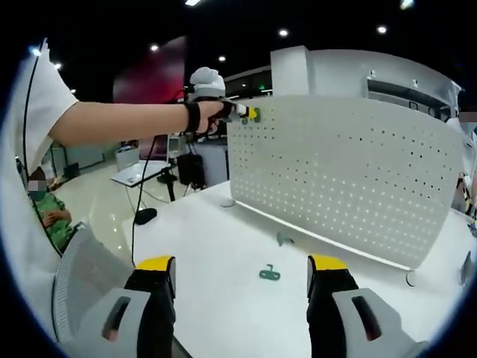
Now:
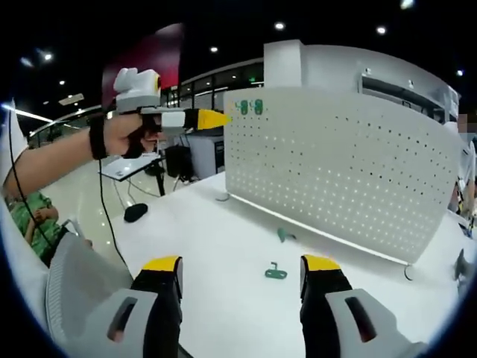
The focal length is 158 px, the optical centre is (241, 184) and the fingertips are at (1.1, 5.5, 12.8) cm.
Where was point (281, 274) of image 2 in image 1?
[275, 275]
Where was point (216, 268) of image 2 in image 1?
[215, 269]
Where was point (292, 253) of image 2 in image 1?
[289, 257]
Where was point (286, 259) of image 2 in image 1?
[282, 262]
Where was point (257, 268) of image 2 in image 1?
[254, 271]
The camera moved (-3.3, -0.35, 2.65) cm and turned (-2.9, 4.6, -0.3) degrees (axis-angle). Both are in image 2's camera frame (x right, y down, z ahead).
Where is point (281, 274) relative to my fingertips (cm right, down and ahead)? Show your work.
Match in image 1: (275, 275)
Lens distortion: too large to triangulate
Estimated depth ≈ 27.0 cm
Right of the camera ≈ 8.1 cm
Down from the camera ≈ 18.0 cm
From the fingertips = (right, down, depth) - fingertips = (8.1, 18.0, 27.0) - (1.1, 5.5, 12.8) = (7.0, 12.5, 14.2) cm
Would the fingertips close on that exact spot? no
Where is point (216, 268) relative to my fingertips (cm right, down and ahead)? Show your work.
Match in image 1: (215, 269)
Lens distortion: large, but it mostly cancels out here
Corrected for the turn = (215, 269) rotated by (2.9, -4.6, 0.3) degrees = (202, 260)
Parallax in x = 202 - 216 = -14 px
Pixels from centre = 202 - 241 = -39 px
Depth = (focal length · move right - pixels from centre · move ahead) / parallax = (158 · (-3.3) - (-39) · 2.65) / (-14) = (-521.4 - (-103.35)) / (-14) = -418.05 / (-14) = 29.9 cm
Right of the camera ≈ -5.3 cm
Down from the camera ≈ 18.0 cm
From the fingertips = (right, down, depth) - fingertips = (-5.3, 18.0, 29.9) - (1.1, 5.5, 12.8) = (-6.4, 12.5, 17.1) cm
Would the fingertips close on that exact spot? no
